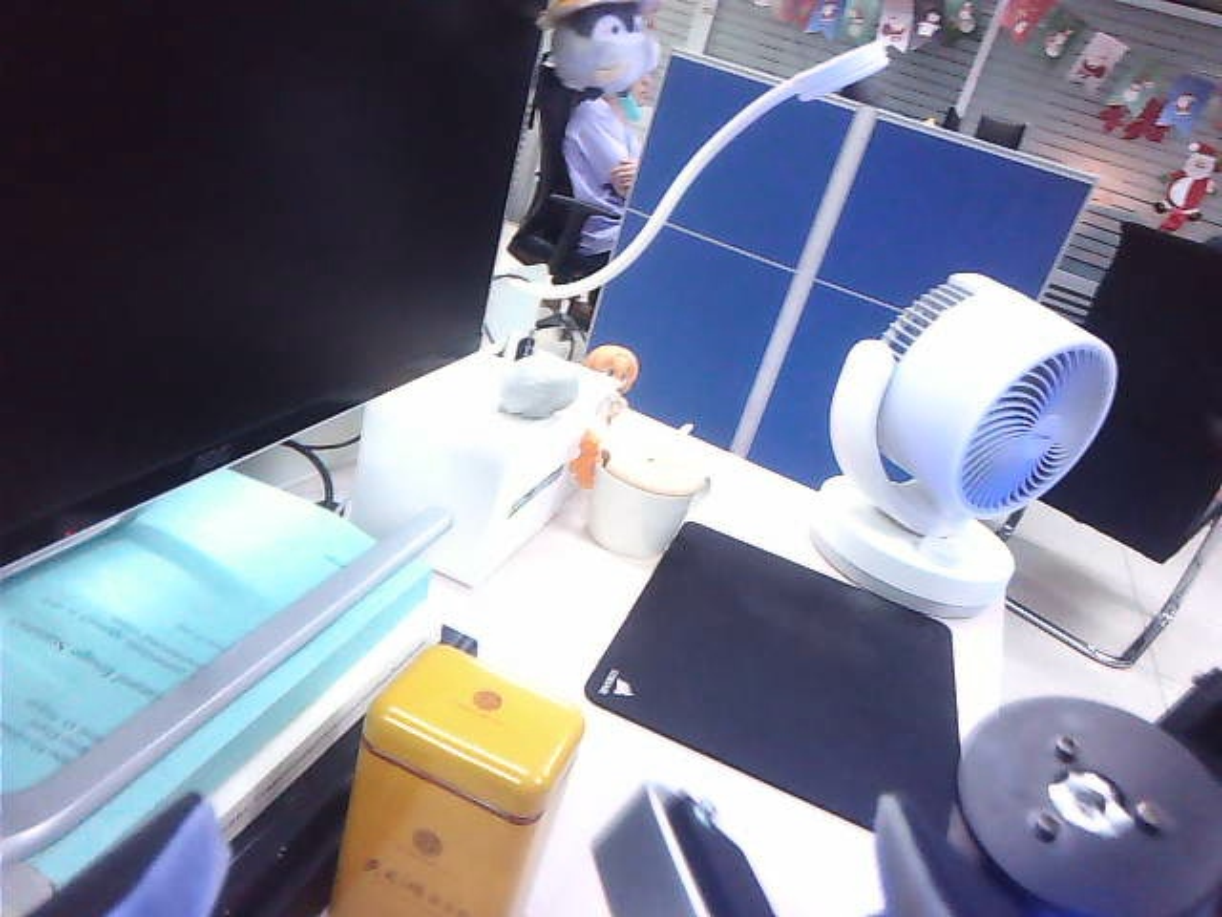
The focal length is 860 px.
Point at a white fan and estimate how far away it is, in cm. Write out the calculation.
Pixel: (982, 392)
Endpoints: (863, 583), (1027, 298)
Size in the image = sqrt((1027 - 863)**2 + (583 - 298)**2) = 329 px
Real size ~ 30.4 cm
Distance from the camera = focal length * real size / size in the image = 860 * 30.4 / 329 = 79.5 cm
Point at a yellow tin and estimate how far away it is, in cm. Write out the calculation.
Pixel: (464, 759)
Endpoints: (357, 769), (540, 836)
Size in the image = sqrt((540 - 357)**2 + (836 - 769)**2) = 195 px
Real size ~ 8.2 cm
Distance from the camera = focal length * real size / size in the image = 860 * 8.2 / 195 = 36.2 cm
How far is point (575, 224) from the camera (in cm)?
319.3
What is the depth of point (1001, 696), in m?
0.749
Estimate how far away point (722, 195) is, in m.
2.598
